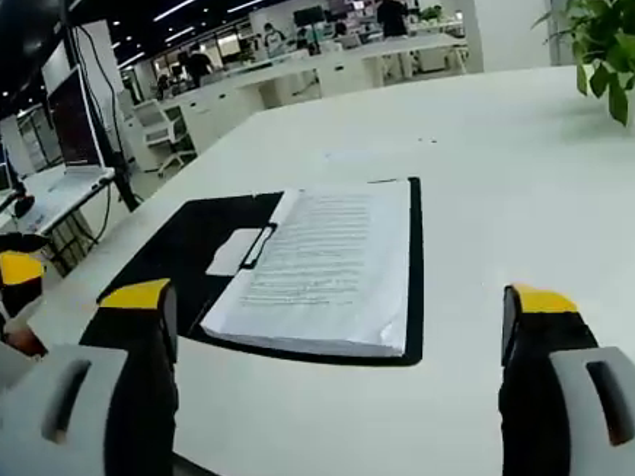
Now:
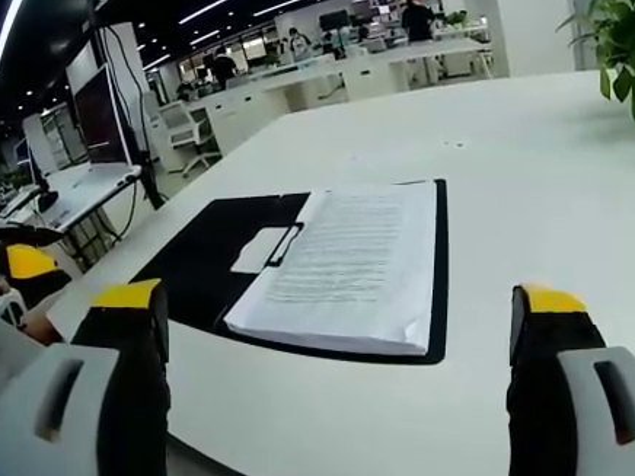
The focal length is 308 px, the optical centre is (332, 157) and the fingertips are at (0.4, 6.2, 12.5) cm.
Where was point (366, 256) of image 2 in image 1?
[340, 257]
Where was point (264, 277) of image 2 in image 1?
[239, 280]
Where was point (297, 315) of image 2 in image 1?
[273, 318]
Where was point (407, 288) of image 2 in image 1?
[382, 290]
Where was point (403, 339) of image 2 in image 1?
[379, 341]
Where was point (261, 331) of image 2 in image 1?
[237, 335]
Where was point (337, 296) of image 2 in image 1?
[312, 298]
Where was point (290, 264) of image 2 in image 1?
[264, 266]
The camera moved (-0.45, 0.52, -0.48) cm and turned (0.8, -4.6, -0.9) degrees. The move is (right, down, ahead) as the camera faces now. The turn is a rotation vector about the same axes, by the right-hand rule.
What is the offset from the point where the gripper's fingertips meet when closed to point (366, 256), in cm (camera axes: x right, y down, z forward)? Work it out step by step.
Match in image 1: (340, 257)
Lens distortion: small
With the camera's turn undone = (340, 257) rotated by (-0.8, 4.6, 0.9) degrees = (363, 263)
Shift in y = 263 − 256 = 7 px, too small to triangulate
Estimated depth ≈ 34.8 cm
Right of the camera ≈ 4.0 cm
Down from the camera ≈ 11.7 cm
From the fingertips = (right, down, depth) − fingertips = (4.0, 11.7, 34.8) − (0.4, 6.2, 12.5) = (3.6, 5.5, 22.3) cm
Between the fingers? no
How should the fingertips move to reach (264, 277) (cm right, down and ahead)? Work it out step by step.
Match in image 1: (239, 280)
Lens distortion: too large to triangulate
Estimated depth ≈ 35.7 cm
Right of the camera ≈ -8.5 cm
Down from the camera ≈ 14.9 cm
From the fingertips = (right, down, depth) − fingertips = (-8.5, 14.9, 35.7) − (0.4, 6.2, 12.5) = (-8.9, 8.7, 23.2) cm
Between the fingers? no
